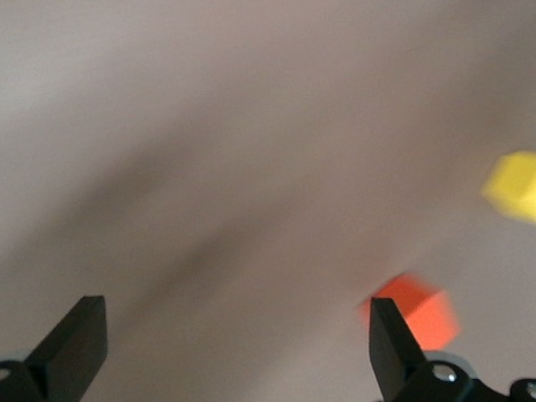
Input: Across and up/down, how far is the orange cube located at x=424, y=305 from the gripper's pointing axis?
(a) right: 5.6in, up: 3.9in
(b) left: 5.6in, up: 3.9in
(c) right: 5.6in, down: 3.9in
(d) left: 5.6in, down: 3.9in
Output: (c)
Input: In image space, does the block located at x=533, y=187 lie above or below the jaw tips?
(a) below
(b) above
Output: (b)
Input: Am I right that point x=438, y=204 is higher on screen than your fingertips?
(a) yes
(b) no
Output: (a)
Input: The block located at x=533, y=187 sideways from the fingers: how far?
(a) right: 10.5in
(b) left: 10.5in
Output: (a)
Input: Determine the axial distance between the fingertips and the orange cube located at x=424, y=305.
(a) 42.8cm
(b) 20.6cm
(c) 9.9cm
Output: (b)
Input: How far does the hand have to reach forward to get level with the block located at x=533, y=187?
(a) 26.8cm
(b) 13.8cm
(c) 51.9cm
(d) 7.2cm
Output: (a)
